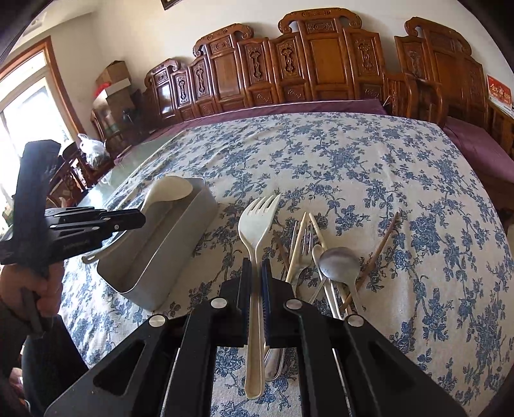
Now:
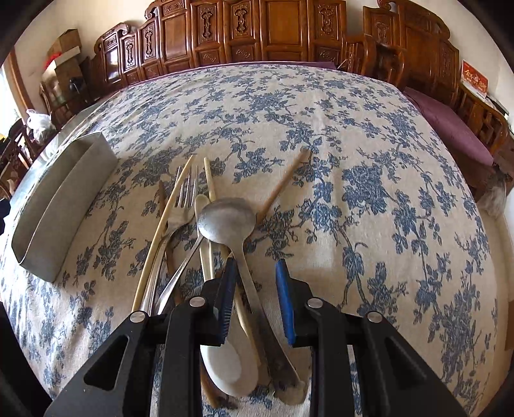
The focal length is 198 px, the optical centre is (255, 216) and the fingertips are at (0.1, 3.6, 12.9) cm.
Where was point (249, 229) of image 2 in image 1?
[357, 271]
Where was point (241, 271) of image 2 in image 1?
[354, 300]
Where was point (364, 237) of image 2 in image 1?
[425, 271]
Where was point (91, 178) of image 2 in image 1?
[199, 222]
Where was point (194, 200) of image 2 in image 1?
[312, 249]
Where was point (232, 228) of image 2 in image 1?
[345, 270]
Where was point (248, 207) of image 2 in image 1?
[353, 255]
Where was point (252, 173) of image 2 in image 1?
[349, 227]
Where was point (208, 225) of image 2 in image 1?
[329, 268]
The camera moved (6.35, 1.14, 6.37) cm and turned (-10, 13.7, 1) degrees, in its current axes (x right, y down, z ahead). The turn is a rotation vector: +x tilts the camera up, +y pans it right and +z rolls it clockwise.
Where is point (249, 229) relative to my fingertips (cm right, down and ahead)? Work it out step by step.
In image 1: (357, 271)
Lens distortion: too large to triangulate
Depth ≈ 14.6 cm
Right of the camera = (x − centre x) × depth / focal length = (249 − 255) × 14.6 / 198 = -0.4 cm
Down from the camera = (y − centre y) × depth / focal length = (229 − 216) × 14.6 / 198 = 1.0 cm
Offset = (right, down, depth) − fingertips = (-0.4, 1.0, 14.6) − (0.1, 3.6, 12.9) = (-0.5, -2.6, 1.7) cm
Between the fingers? no
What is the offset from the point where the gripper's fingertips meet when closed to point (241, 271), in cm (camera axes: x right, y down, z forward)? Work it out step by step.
In image 1: (354, 300)
Lens distortion: too large to triangulate
Depth ≈ 13.0 cm
Right of the camera = (x − centre x) × depth / focal length = (241 − 255) × 13.0 / 198 = -0.9 cm
Down from the camera = (y − centre y) × depth / focal length = (271 − 216) × 13.0 / 198 = 3.6 cm
Offset = (right, down, depth) − fingertips = (-0.9, 3.6, 13.0) − (0.1, 3.6, 12.9) = (-1.0, 0.0, 0.1) cm
Between the fingers? yes
